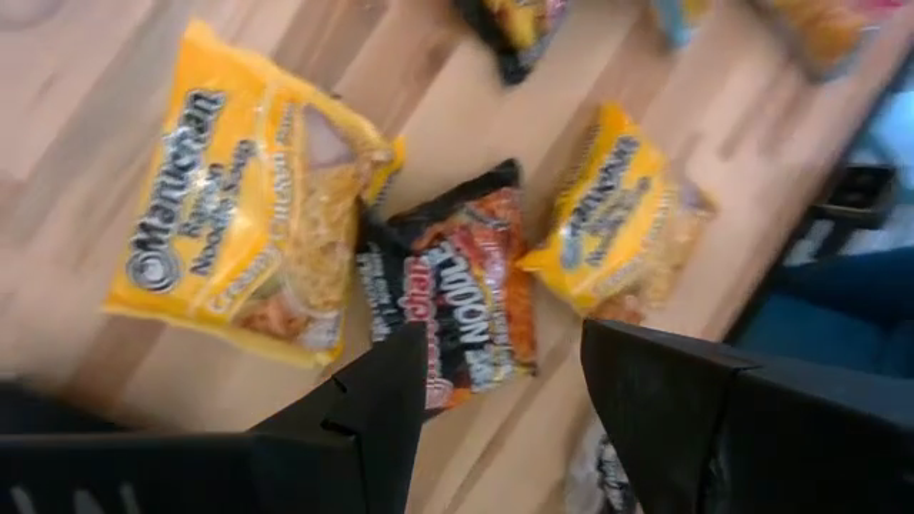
[request] Would a 5.7 cm advance of the TCP along its approach vector fall short of the yellow packet seen at (272, 157)? Answer yes or no.
[reply] Yes
[request] How far sideways must you move the gripper to be aligned with the yellow packet seen at (272, 157)? (in cm) Number only. Count left as positive.
[reply] +10.0
[request] Gripper vs the yellow packet seen at (272, 157) in the camera picture: move up or move down to point straight at it?
[reply] up
